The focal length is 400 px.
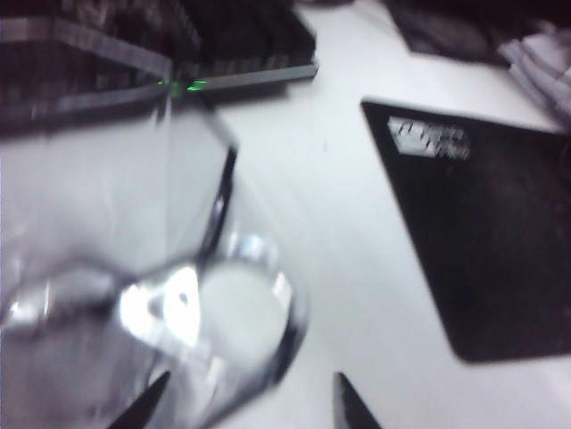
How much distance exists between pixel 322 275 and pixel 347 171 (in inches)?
3.35

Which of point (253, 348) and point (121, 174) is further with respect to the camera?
point (121, 174)

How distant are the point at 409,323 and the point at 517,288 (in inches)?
3.51

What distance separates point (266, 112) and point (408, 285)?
0.146 meters

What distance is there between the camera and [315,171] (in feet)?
0.847

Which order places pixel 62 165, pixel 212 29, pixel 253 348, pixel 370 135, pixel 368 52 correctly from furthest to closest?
1. pixel 368 52
2. pixel 370 135
3. pixel 212 29
4. pixel 62 165
5. pixel 253 348

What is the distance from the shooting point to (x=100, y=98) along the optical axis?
0.656ft

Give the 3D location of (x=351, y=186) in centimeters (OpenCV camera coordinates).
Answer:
(3.8, -1.9, 26.1)

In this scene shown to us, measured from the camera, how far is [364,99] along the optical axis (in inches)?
12.78

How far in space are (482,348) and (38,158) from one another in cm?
24.5

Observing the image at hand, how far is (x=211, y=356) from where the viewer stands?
0.170 metres

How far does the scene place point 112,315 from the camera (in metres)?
0.167

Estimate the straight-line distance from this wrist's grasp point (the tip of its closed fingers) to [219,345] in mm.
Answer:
84

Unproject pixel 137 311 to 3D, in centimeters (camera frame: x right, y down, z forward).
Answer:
(-6.5, 4.0, 17.1)

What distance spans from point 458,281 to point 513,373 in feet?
0.177

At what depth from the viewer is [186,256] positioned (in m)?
0.193

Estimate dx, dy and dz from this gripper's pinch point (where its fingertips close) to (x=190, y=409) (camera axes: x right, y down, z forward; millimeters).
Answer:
(-30, 36, 61)

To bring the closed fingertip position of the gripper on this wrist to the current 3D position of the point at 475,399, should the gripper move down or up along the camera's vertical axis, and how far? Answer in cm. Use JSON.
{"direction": "down", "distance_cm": 5.2}

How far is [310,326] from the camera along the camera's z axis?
0.193 m

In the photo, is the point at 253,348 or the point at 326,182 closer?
the point at 253,348

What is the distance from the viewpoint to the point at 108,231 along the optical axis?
0.613 feet

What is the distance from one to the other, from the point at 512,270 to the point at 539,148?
0.537 ft

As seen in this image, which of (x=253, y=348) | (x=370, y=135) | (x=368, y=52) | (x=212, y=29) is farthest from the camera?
(x=368, y=52)

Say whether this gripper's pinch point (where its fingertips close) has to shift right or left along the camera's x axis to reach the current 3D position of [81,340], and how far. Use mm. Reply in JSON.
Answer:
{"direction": "left", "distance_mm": 73}

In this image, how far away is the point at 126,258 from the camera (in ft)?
0.598

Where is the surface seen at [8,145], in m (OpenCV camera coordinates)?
(-0.137, -0.034, 0.195)

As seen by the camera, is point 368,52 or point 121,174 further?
point 368,52
